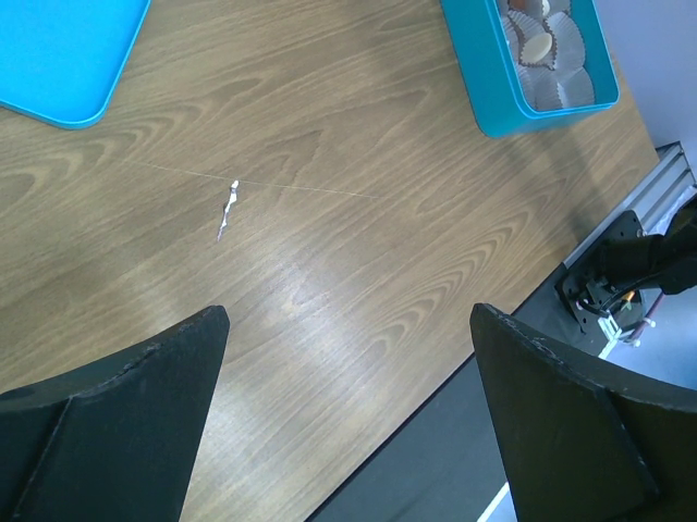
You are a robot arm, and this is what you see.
Query: how far left-right is the teal box at (504, 113) relative to the hand
Measure in inches.
Result: right 6.1 inches
Query: Tool tip moves 5 inches along its heading. Still short of the teal box at (504, 113) afterwards?
Result: yes
Query: What is the projected distance from the fingertips to the blue tray at (63, 48) along the approach direction? Measure in inches.
Result: ~8.0 inches
Query: is the small white scrap at (235, 184) on the gripper's right side
Result: no
Query: The small white scrap at (235, 184): how far in front of the fingers, along the direction the hand points? Measure in inches.
Result: ~6.6 inches
